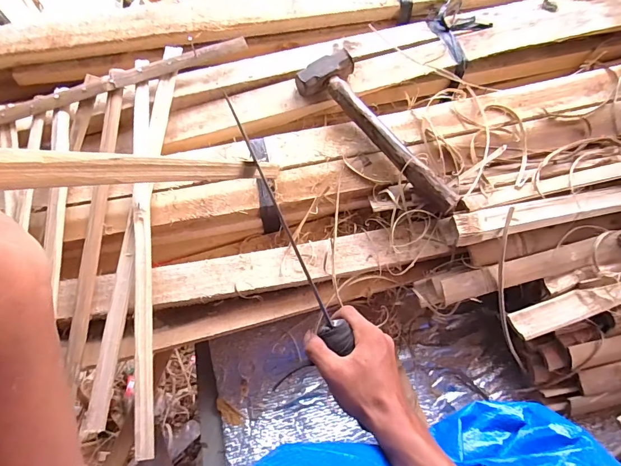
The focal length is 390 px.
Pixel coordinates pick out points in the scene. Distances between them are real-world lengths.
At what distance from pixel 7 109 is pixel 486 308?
27.73 inches

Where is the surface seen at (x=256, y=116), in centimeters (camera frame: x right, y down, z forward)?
(-7.6, -16.2, 54.1)

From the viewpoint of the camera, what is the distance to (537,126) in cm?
52.2

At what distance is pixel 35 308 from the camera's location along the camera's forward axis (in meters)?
0.152

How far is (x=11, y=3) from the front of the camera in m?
1.291

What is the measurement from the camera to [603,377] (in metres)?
0.465

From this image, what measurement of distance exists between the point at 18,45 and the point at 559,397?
86.8cm

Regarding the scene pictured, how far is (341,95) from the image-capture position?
51.5 cm

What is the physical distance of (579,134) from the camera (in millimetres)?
509

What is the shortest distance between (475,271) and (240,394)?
357 mm

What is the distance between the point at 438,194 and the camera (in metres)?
0.467

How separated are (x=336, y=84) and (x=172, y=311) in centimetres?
36.7

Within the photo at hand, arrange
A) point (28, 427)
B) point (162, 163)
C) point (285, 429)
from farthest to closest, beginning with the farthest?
point (285, 429)
point (162, 163)
point (28, 427)

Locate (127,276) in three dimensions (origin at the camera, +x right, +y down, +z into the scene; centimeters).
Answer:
(-22.5, 5.4, 47.6)

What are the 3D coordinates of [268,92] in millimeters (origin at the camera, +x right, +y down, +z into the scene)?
(-60, -202, 554)

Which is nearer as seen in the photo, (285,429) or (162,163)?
(162,163)

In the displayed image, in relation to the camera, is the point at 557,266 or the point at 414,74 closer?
the point at 557,266

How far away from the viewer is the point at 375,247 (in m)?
0.507

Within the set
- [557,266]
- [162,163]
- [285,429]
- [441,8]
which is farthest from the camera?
[441,8]

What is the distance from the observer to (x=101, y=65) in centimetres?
57.8

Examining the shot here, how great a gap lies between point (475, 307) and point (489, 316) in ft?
0.072

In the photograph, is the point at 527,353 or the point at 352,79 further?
the point at 352,79

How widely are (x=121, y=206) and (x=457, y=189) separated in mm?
433
